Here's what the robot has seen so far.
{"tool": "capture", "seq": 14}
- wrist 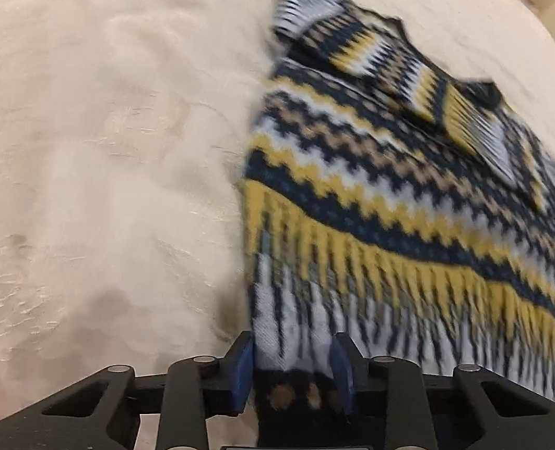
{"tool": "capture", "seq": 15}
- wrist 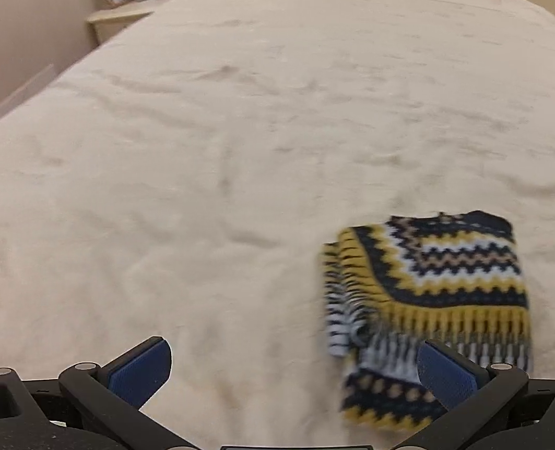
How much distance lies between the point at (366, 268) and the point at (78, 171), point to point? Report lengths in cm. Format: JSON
{"estimate_cm": 46.0}
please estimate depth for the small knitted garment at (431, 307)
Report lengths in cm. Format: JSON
{"estimate_cm": 34.3}
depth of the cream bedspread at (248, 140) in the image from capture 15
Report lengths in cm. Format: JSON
{"estimate_cm": 60.3}
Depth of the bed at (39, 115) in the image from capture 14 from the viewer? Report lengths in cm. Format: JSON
{"estimate_cm": 17.1}
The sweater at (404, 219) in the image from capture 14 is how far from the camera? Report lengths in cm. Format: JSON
{"estimate_cm": 24.0}
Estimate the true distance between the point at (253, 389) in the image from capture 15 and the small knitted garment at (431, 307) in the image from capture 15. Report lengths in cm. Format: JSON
{"estimate_cm": 18.7}
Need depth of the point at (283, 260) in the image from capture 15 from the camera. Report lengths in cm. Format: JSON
{"estimate_cm": 44.8}
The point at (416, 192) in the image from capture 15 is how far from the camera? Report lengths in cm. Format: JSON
{"estimate_cm": 52.5}
